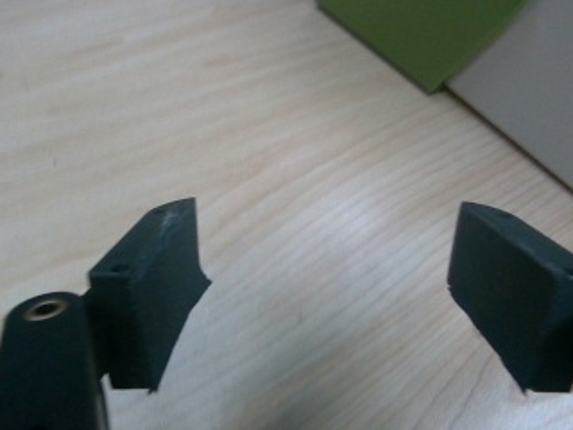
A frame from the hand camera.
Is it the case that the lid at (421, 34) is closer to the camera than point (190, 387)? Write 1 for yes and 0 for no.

0

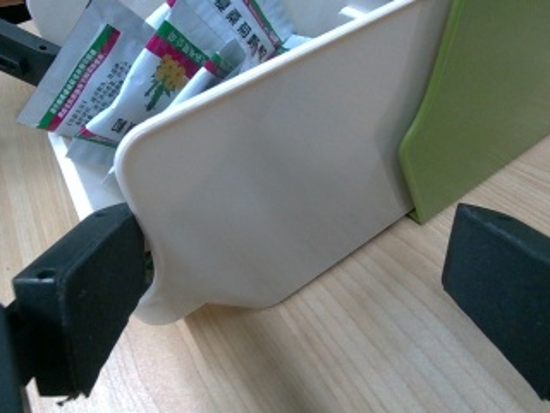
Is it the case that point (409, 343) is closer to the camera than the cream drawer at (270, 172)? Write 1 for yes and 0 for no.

0

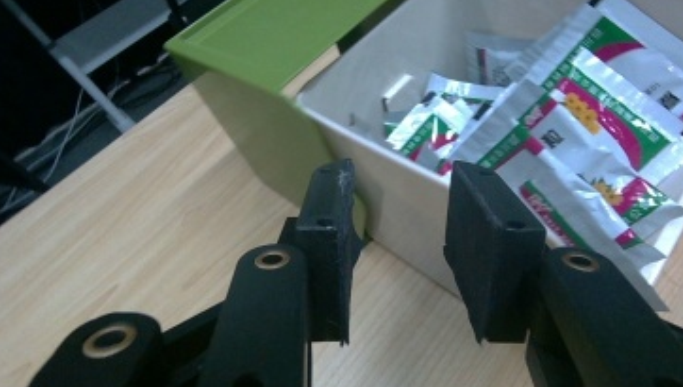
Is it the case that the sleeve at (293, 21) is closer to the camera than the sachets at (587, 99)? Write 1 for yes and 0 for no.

0

